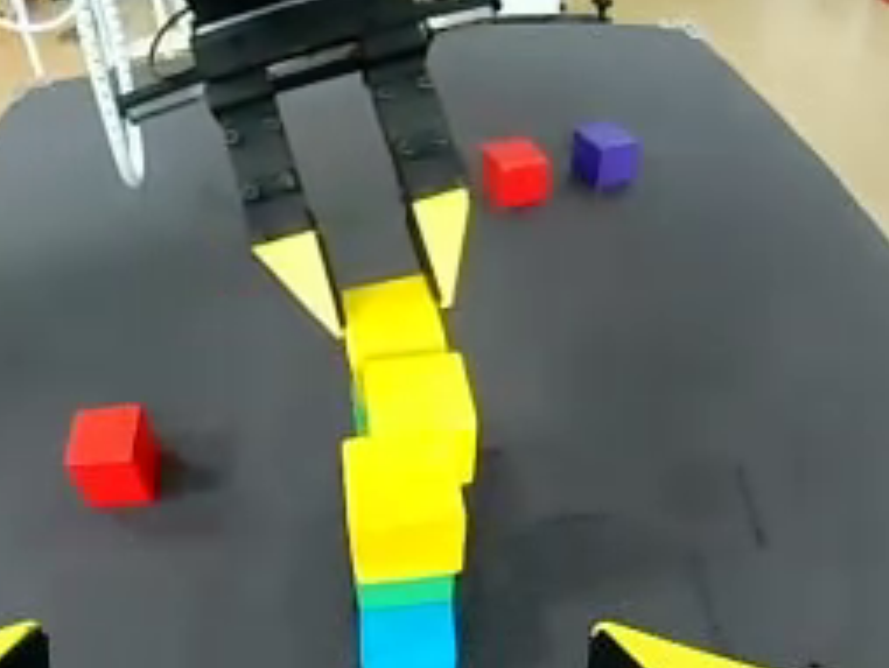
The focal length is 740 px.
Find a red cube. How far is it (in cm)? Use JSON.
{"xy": [106, 452], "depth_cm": 28.8}
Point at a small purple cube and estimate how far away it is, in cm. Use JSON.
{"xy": [607, 155], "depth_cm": 41.8}
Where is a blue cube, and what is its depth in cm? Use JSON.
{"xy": [404, 638], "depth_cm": 22.1}
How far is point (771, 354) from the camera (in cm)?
32.5
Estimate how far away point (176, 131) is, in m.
0.543
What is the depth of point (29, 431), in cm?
34.0
